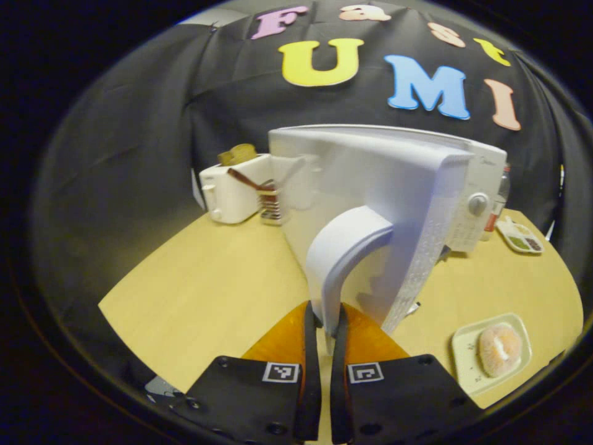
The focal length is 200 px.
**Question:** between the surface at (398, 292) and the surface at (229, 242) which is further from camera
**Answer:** The surface at (229, 242).

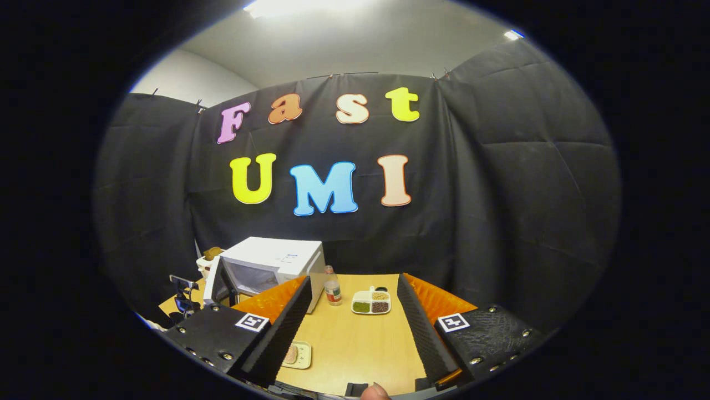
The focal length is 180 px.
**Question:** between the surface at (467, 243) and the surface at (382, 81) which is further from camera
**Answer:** The surface at (382, 81).

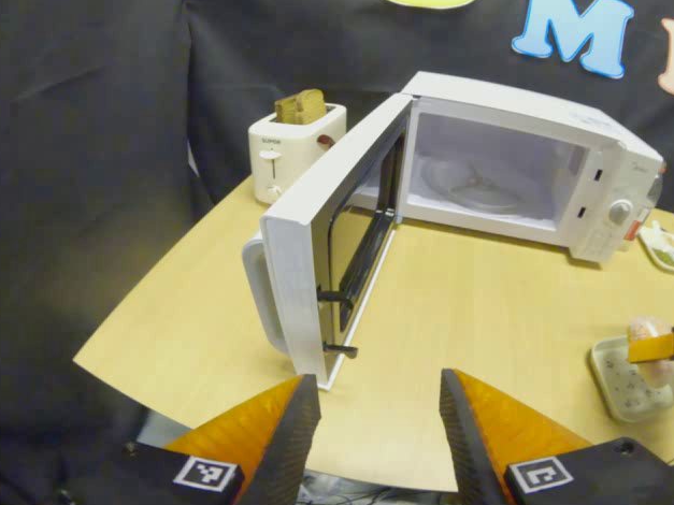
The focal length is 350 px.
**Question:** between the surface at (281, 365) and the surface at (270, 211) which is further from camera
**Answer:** The surface at (281, 365).

